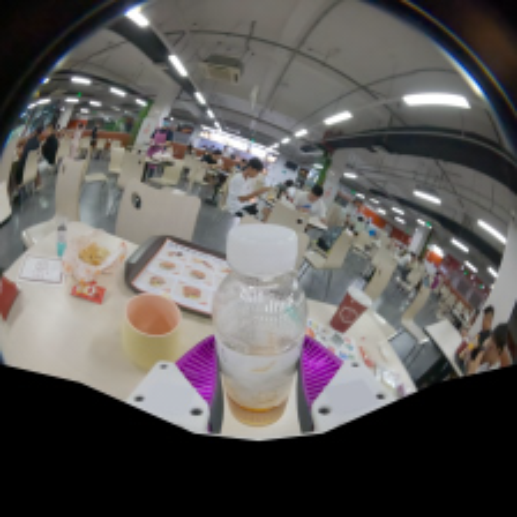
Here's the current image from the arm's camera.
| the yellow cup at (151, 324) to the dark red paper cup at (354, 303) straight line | 490 millimetres. |
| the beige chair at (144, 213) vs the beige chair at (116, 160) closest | The beige chair at (144, 213). |
